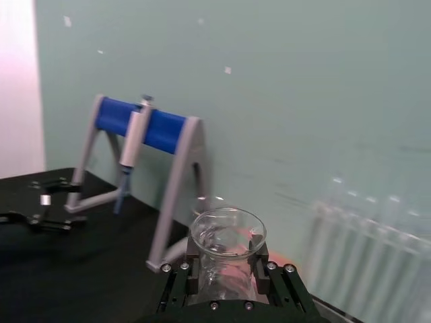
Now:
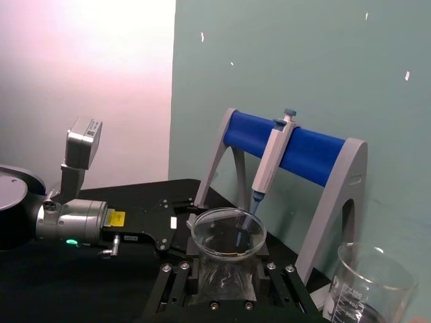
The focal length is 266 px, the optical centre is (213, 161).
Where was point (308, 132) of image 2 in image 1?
[164, 113]
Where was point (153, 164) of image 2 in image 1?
[24, 156]
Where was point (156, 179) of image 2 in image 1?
[31, 170]
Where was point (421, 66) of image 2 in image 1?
[235, 63]
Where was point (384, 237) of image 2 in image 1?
[225, 189]
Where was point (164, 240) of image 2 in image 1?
[36, 215]
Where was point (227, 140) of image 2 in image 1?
[99, 125]
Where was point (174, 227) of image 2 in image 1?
[47, 203]
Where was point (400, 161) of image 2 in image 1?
[229, 132]
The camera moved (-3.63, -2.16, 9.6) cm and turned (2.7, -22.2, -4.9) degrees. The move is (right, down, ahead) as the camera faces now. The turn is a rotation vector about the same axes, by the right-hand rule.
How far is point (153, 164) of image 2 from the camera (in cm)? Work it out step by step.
In image 1: (24, 156)
Lens distortion: small
Corrected for the turn = (24, 156) rotated by (-2.7, 22.2, 4.9) degrees = (151, 159)
Shift in y = 159 - 164 = -5 px, too small to triangulate
Estimated depth ≈ 109.5 cm
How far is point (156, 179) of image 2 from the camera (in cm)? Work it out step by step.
In image 1: (31, 170)
Lens distortion: small
Corrected for the turn = (31, 170) rotated by (-2.7, 22.2, 4.9) degrees = (155, 171)
Shift in y = 171 - 179 = -8 px, too small to triangulate
Estimated depth ≈ 112.5 cm
